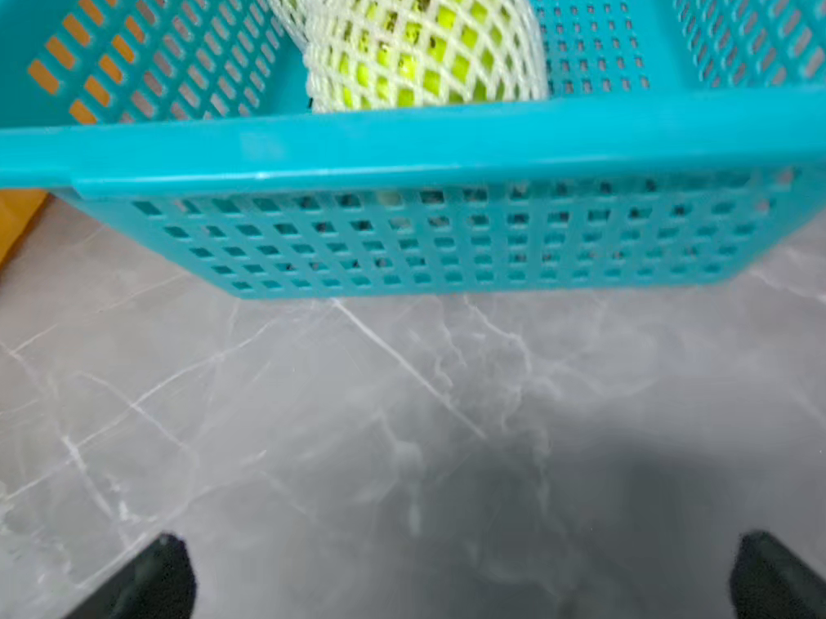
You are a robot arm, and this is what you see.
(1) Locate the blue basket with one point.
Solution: (x=404, y=148)
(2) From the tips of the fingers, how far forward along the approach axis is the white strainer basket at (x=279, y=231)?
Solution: I don't see a white strainer basket.
